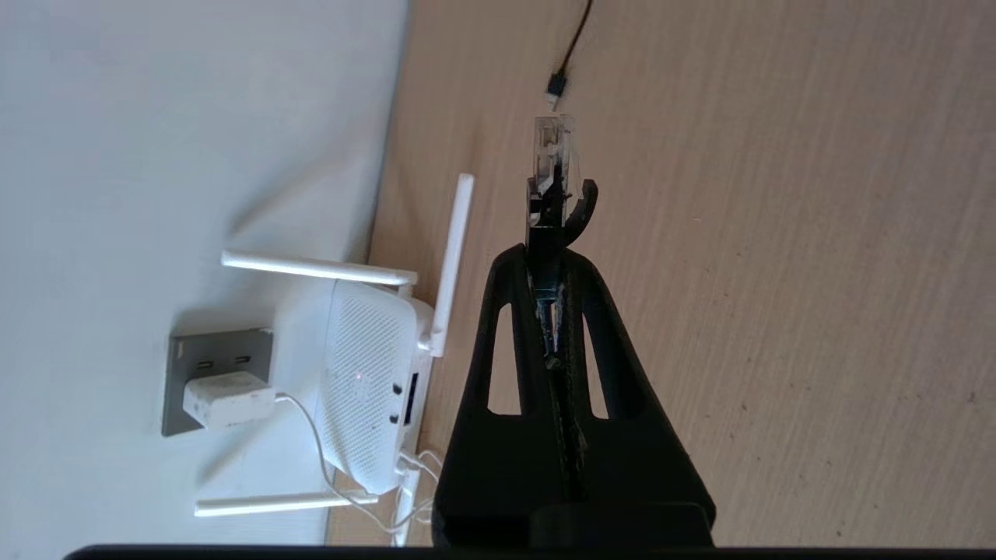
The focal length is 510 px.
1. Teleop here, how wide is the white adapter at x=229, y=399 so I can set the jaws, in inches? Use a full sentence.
The width across the white adapter at x=229, y=399 works out to 1.8 in.
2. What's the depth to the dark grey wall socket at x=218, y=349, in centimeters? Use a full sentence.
The depth of the dark grey wall socket at x=218, y=349 is 43.1 cm.
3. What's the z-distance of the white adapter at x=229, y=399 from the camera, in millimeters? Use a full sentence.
The camera is separated from the white adapter at x=229, y=399 by 418 mm.
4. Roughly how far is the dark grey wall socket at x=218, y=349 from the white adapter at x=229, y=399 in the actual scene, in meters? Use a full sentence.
The actual distance between the dark grey wall socket at x=218, y=349 and the white adapter at x=229, y=399 is close to 0.045 m.
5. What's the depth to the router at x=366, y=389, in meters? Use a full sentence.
The estimated depth of the router at x=366, y=389 from the camera is 0.544 m.
